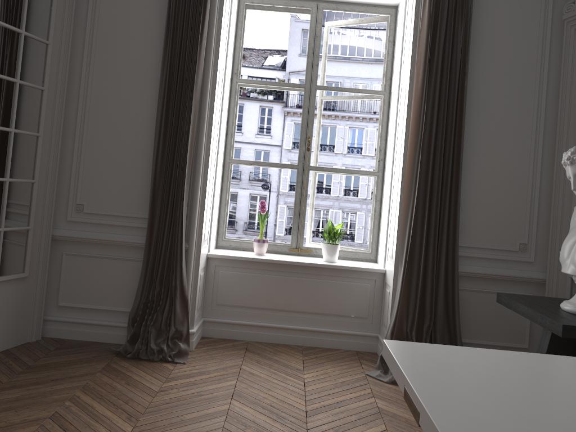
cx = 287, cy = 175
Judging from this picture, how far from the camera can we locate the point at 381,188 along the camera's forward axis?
4.48m

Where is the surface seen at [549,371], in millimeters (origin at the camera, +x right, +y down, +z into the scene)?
(854, 639, 1621)

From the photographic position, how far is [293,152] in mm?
7375

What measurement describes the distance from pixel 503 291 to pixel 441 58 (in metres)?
1.82

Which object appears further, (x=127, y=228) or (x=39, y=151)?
(x=127, y=228)

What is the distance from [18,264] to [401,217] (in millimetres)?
2758

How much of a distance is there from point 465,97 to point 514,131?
1.57 feet

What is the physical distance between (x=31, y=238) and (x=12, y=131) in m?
0.77

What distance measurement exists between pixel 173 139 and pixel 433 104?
6.41 ft

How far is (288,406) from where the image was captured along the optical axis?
292 centimetres

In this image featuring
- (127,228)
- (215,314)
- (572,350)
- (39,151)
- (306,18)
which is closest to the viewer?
(572,350)

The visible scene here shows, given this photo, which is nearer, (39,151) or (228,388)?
(228,388)

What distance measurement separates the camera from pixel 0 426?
2.42m

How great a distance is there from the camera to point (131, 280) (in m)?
3.80

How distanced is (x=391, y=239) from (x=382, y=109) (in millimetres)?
1221

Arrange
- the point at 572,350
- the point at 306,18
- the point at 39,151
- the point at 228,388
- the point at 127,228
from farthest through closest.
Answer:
the point at 306,18 > the point at 127,228 > the point at 39,151 > the point at 228,388 > the point at 572,350

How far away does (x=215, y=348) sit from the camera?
12.6 ft

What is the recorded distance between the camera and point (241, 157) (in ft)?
24.0

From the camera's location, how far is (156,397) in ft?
9.48

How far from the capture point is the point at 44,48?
3552mm

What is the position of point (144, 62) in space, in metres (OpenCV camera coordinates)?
(-1.11, -0.88, 3.85)

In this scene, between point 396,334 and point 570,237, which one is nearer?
point 570,237

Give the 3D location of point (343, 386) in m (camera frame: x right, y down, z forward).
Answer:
(0.37, 1.40, 3.30)
